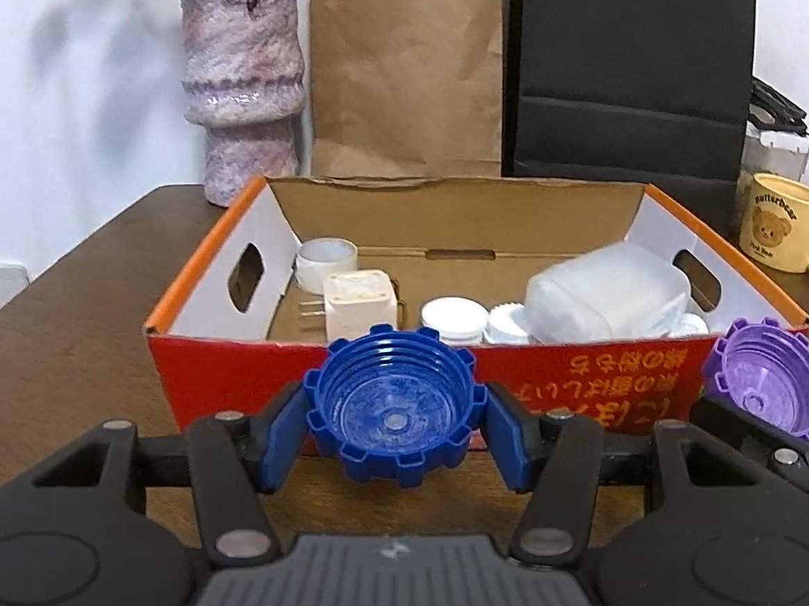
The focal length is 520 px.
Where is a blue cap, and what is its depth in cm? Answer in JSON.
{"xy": [397, 402], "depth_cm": 15.3}
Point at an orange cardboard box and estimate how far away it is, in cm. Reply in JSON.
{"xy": [482, 224], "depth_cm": 42.5}
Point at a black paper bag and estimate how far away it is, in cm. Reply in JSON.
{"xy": [628, 14], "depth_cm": 41.8}
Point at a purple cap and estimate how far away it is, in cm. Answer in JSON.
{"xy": [767, 367], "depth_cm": 15.8}
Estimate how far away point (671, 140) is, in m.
0.461
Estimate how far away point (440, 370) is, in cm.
15.5
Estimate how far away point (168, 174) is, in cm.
65.2
